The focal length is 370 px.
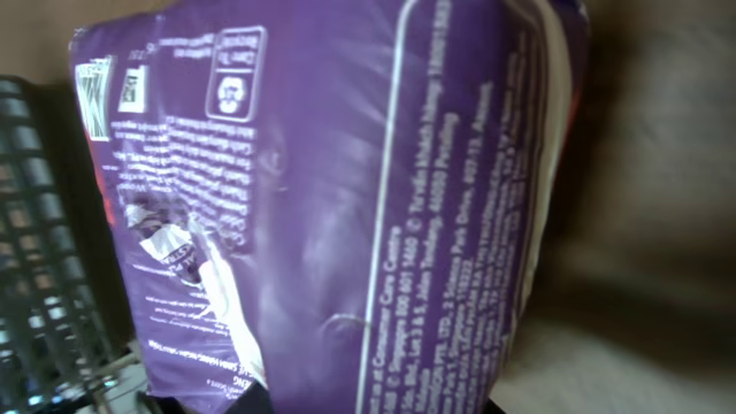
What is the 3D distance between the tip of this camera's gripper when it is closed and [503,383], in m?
0.044

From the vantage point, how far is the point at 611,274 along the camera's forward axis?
7.8 cm

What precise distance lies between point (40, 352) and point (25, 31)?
399mm

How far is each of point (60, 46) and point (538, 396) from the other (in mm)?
504

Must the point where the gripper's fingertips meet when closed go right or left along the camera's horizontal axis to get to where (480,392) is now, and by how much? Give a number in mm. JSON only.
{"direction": "right", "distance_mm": 19}

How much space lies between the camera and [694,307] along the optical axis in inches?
2.75

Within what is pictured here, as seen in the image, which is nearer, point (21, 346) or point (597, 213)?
point (597, 213)

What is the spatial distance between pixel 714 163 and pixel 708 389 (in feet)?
0.145

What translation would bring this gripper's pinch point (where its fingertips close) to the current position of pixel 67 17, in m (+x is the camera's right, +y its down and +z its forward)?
(-0.266, -0.203, 0.237)

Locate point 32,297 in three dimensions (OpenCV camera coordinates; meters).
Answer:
(-0.339, 0.094, 0.377)

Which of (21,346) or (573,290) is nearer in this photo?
(573,290)

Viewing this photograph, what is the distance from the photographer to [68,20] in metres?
0.332

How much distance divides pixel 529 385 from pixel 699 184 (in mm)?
65

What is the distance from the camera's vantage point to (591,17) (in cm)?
6.9

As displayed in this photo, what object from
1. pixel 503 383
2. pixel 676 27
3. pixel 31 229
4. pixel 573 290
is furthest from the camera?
pixel 31 229

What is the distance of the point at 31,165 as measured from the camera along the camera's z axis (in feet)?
1.175

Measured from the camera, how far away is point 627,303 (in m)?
0.078

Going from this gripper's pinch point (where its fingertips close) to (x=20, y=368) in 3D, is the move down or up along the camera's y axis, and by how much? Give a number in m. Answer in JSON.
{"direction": "down", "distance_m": 0.133}

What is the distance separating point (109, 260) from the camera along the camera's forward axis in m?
0.436

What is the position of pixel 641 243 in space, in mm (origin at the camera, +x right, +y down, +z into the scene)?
(55, 8, 73)

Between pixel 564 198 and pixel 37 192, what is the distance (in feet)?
1.528

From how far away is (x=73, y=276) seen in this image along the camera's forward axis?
40.5 cm

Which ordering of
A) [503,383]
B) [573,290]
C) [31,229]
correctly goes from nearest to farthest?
[573,290] → [503,383] → [31,229]

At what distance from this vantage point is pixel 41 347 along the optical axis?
392 mm

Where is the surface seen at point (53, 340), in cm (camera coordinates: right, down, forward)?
(-33.6, 14.7, 39.9)

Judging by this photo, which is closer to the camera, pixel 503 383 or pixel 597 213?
pixel 597 213
